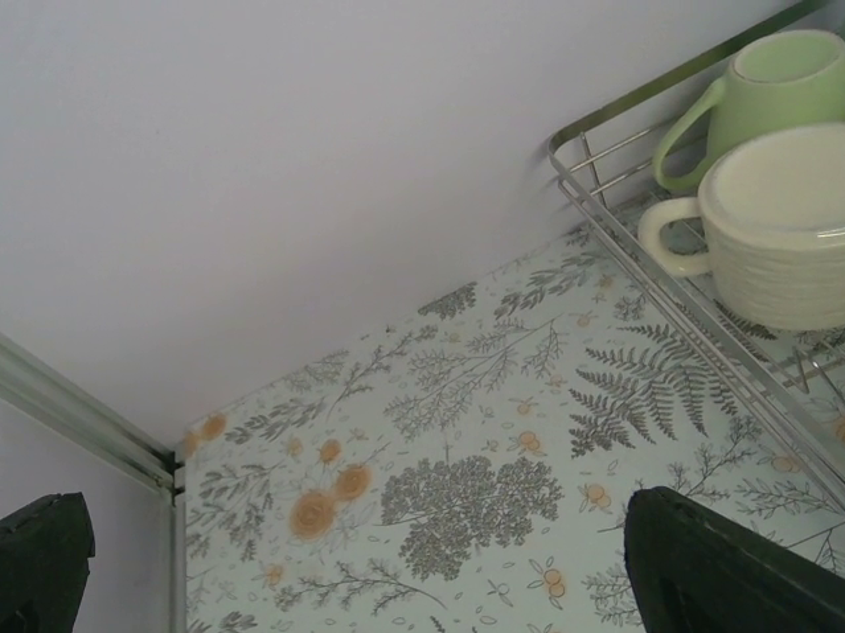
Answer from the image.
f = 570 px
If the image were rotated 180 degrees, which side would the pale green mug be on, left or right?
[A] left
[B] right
A
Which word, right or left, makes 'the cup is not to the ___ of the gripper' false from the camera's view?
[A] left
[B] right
B
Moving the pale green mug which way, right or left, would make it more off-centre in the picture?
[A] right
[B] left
A
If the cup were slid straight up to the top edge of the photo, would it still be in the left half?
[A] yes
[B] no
B
